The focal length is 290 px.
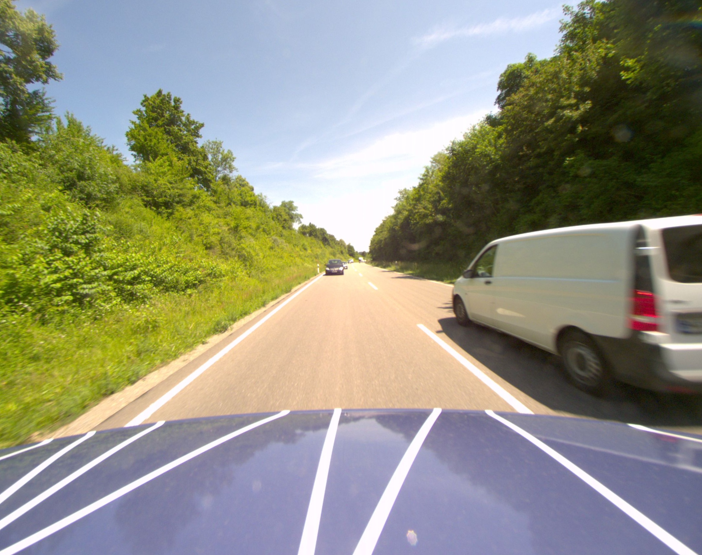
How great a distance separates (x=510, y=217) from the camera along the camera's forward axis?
17.9m

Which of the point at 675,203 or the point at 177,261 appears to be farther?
the point at 177,261

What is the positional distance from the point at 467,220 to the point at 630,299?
23162 mm

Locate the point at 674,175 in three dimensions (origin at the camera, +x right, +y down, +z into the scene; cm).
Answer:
(1075, -341, 1014)

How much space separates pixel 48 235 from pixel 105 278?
9.43 ft

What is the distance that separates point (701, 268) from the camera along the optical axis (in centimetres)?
225

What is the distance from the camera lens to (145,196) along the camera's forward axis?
71.7 ft

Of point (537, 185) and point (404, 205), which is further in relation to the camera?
point (404, 205)

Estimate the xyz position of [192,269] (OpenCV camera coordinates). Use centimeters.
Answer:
(-771, -40, 1392)

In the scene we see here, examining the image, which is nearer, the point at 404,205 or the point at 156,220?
the point at 156,220

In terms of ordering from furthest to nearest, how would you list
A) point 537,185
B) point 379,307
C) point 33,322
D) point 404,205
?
point 404,205, point 537,185, point 379,307, point 33,322

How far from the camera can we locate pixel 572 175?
1418cm

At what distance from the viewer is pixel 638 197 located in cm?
1142

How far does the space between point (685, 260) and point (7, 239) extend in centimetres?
1449

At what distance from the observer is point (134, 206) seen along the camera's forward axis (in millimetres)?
19316

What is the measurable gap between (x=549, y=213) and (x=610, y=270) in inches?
597

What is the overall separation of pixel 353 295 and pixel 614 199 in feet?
35.9

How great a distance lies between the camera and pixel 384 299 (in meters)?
11.6

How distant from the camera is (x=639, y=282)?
2.68 metres

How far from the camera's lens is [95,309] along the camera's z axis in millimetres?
8610

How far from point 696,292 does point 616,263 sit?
70 cm

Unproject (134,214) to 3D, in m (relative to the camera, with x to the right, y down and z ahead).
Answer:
(-14.47, -4.14, 18.78)

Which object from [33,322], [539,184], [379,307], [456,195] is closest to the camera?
[33,322]
